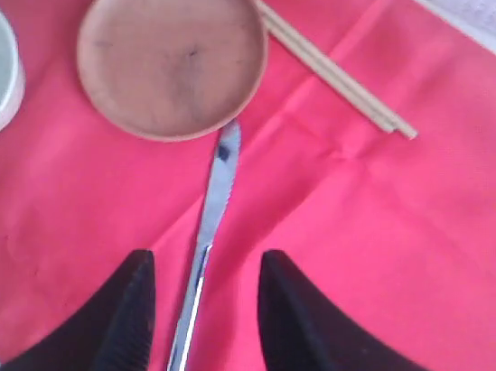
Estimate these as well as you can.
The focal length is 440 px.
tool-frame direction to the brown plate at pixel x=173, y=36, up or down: Up.
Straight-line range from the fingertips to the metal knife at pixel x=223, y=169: 212 mm.
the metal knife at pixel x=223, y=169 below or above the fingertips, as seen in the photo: Above.
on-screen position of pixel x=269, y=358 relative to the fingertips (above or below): Below.
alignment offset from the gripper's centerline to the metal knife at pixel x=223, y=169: Right: 15 mm / down: 49 mm.
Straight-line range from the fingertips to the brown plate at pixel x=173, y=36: 268 mm.
